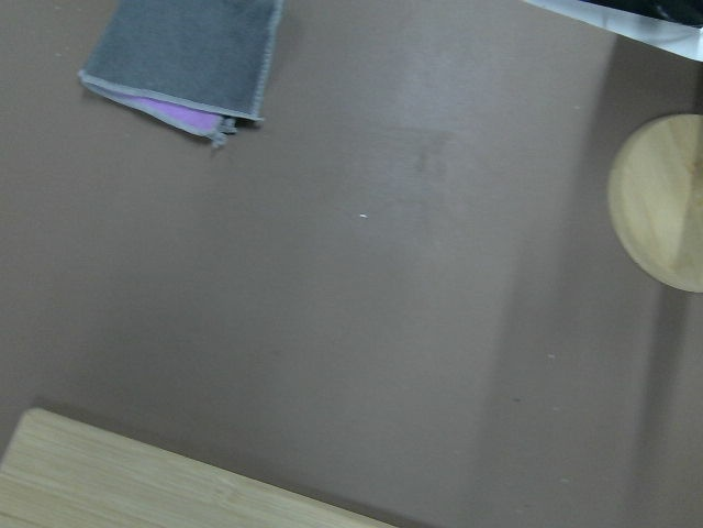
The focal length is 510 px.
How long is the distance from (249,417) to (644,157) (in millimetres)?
372

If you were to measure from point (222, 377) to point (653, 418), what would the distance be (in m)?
0.330

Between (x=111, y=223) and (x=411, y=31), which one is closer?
(x=111, y=223)

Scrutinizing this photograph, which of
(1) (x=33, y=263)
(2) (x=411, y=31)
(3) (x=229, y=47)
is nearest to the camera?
(1) (x=33, y=263)

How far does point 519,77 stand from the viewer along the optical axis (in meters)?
0.428

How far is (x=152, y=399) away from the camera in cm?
36.0

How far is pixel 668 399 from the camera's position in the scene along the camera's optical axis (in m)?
0.396

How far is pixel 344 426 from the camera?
37.0 cm

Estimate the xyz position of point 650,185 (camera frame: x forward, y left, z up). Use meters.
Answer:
(0.410, -0.241, 0.062)

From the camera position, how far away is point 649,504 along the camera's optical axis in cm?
38.2

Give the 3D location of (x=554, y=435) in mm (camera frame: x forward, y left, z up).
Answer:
(383, -152, -130)

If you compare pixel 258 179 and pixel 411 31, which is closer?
pixel 258 179

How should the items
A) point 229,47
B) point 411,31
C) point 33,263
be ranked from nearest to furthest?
point 33,263 → point 229,47 → point 411,31

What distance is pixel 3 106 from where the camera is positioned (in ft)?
1.254

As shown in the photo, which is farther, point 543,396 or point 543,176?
point 543,176

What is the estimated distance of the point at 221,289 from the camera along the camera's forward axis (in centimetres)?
37.7

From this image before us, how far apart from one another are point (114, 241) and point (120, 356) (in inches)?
3.32

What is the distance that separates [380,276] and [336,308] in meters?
0.042

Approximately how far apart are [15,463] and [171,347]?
119 millimetres

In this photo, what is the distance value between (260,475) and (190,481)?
0.158ft

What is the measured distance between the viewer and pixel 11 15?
1.292 ft

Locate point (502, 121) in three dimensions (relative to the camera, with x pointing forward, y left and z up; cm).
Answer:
(42.0, -12.4, 11.6)

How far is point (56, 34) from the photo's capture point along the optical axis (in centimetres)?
39.5
